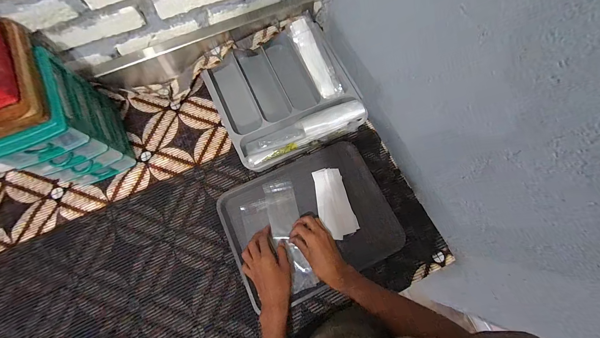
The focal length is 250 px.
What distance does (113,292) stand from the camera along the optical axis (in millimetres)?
524

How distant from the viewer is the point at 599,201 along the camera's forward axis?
34.4 centimetres

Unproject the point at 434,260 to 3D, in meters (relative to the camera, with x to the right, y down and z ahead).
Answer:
(0.302, 0.205, 0.567)

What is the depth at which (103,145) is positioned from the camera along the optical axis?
510mm

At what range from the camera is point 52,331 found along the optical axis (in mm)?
505

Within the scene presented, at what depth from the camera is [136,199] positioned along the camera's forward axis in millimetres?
591

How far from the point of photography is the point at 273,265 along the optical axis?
0.48 m

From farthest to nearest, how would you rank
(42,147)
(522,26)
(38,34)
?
(38,34) > (42,147) > (522,26)

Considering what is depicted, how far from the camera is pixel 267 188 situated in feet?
1.97

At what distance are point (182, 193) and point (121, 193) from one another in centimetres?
14.3

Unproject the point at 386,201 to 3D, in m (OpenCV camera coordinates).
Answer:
(0.203, 0.077, 0.593)

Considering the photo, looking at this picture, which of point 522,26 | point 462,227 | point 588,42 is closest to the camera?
point 588,42

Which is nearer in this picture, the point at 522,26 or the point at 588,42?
the point at 588,42

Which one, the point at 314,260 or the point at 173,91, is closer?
the point at 314,260

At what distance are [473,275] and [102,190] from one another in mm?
953

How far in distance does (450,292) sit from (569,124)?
2.285 feet

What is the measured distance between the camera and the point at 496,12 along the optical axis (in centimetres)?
36.1

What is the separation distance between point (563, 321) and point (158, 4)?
3.421 feet

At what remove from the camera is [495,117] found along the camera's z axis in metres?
0.42

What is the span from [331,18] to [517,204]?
0.66 meters

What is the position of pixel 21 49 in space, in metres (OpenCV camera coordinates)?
(-0.465, -0.199, 0.422)

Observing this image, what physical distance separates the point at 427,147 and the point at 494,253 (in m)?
0.28

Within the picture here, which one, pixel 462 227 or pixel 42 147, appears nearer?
pixel 42 147
